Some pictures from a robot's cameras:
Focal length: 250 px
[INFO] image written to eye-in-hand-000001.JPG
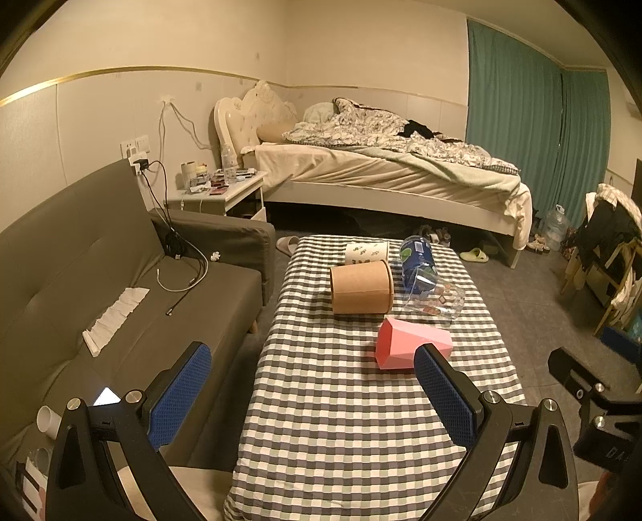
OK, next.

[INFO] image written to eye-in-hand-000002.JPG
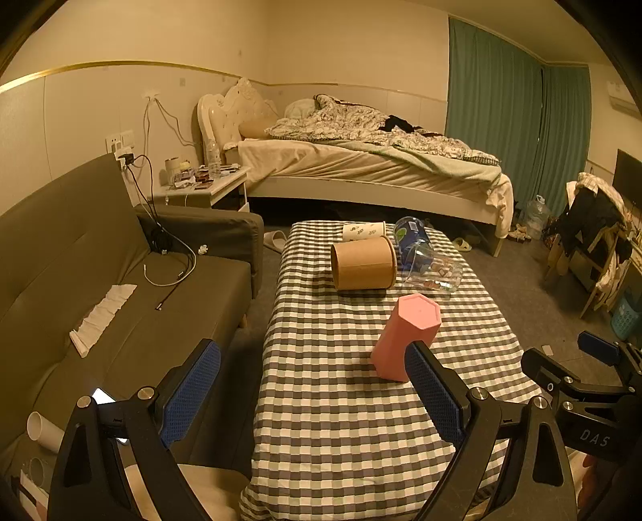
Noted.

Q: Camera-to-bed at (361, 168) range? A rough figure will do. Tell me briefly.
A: Roughly 52 inches.
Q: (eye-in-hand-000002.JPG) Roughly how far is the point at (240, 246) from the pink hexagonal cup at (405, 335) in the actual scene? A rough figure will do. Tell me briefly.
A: Straight line: 28 inches.
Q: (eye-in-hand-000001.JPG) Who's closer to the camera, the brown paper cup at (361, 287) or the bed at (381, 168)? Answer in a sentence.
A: It looks like the brown paper cup is nearer.
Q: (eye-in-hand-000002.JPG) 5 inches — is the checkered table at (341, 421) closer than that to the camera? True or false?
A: false
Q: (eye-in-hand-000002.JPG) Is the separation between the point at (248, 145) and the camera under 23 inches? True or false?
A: false
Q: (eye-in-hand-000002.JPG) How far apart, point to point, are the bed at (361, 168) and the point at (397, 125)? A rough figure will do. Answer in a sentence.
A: They're about 31 inches apart.
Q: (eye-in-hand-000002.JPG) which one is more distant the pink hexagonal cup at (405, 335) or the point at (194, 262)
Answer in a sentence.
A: The point at (194, 262), it's more distant.
